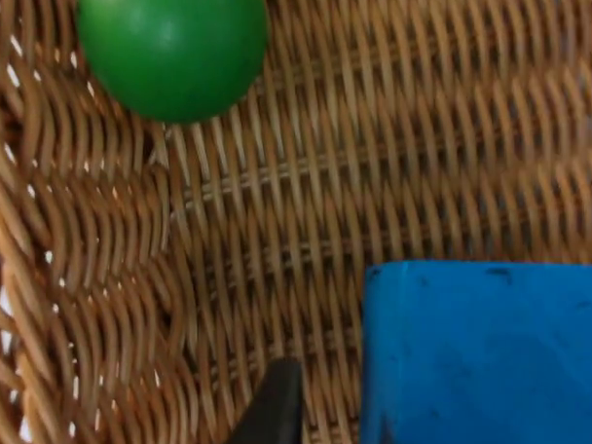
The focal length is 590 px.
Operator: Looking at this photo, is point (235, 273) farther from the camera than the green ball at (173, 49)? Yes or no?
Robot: yes
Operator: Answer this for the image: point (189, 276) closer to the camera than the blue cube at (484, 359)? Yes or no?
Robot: no
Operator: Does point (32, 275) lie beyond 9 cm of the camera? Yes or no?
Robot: yes
